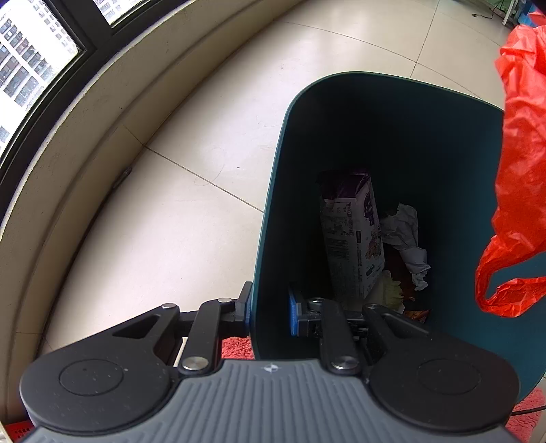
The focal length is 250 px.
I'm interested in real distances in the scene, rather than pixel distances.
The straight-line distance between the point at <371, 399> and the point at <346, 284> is 24.2 centimeters.
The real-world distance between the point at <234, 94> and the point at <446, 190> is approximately 48.2 centimeters.
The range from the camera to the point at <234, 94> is 52.3 centimeters.
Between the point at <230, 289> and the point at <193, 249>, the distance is 9.6 centimeters.
